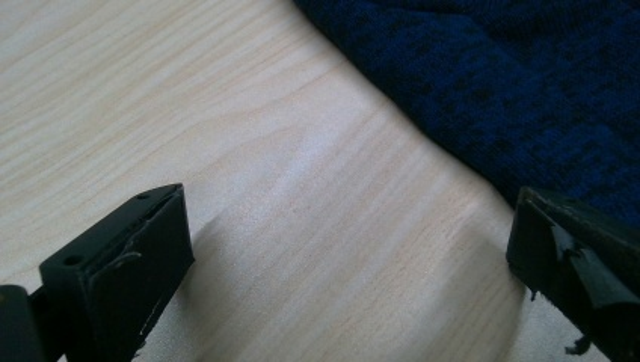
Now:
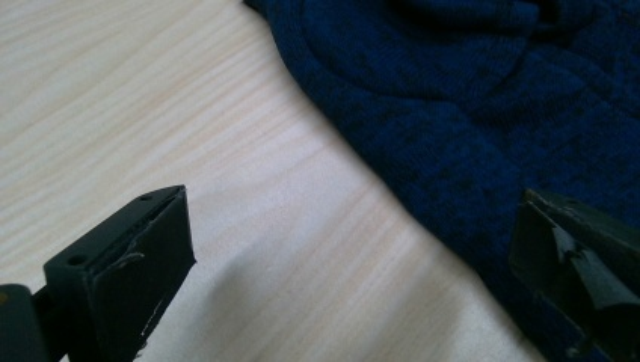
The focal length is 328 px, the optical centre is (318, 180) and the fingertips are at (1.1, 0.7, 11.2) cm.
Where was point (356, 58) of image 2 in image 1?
out of view
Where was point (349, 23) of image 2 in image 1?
out of view
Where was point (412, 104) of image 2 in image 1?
[424, 15]
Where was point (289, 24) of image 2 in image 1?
out of view
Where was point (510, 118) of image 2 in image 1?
[531, 30]
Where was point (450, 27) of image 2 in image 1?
out of view
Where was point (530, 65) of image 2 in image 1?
out of view
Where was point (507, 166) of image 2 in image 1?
[529, 76]
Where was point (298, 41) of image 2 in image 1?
out of view
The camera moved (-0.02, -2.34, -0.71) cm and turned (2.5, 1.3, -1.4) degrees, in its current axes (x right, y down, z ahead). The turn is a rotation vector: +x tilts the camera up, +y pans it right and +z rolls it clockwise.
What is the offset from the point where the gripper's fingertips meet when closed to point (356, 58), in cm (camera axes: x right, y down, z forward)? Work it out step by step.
Match in image 1: out of view, so can't triangulate
Estimated depth ~ 13.4 cm
Right of the camera = (x - centre x) * depth / focal length = (356 - 318) * 13.4 / 328 = 1.6 cm
Down from the camera = (y - centre y) * depth / focal length = (58 - 180) * 13.4 / 328 = -5.0 cm
From the fingertips = (right, down, depth) - fingertips = (1.6, -5.0, 13.4) - (1.1, 0.7, 11.2) = (0.5, -5.7, 2.2) cm
Between the fingers? no
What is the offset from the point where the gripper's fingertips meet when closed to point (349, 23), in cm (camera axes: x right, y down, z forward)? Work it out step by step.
Match in image 1: out of view, so can't triangulate
Estimated depth ~ 14.1 cm
Right of the camera = (x - centre x) * depth / focal length = (349 - 318) * 14.1 / 328 = 1.3 cm
Down from the camera = (y - centre y) * depth / focal length = (23 - 180) * 14.1 / 328 = -6.7 cm
From the fingertips = (right, down, depth) - fingertips = (1.3, -6.7, 14.1) - (1.1, 0.7, 11.2) = (0.2, -7.4, 2.9) cm
Between the fingers? no
